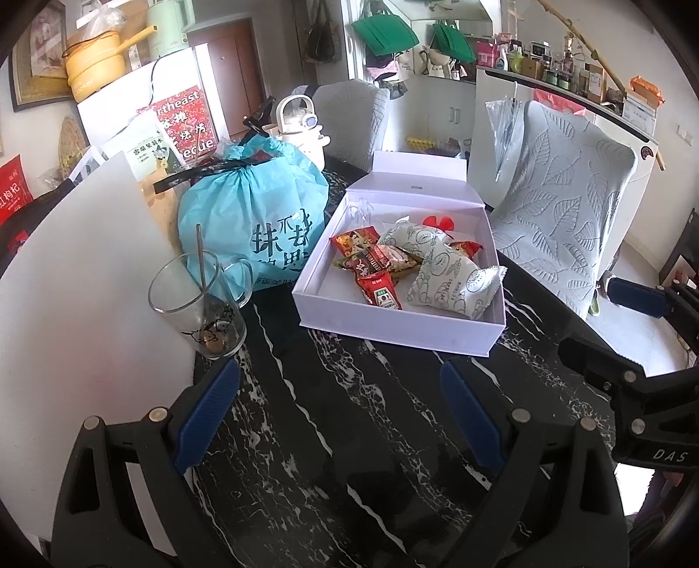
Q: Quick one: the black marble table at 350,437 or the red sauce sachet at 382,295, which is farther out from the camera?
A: Comparing the red sauce sachet at 382,295 with the black marble table at 350,437, the object at greater depth is the red sauce sachet.
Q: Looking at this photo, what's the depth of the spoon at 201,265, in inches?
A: The distance from the camera to the spoon at 201,265 is 10.5 inches.
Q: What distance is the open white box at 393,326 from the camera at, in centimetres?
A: Looking through the camera, the open white box at 393,326 is about 26.4 centimetres away.
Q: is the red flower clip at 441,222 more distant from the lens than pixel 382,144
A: No.
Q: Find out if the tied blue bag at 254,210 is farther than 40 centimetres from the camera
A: No.
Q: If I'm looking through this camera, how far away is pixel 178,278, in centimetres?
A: Pixel 178,278 sits 27.8 centimetres from the camera.
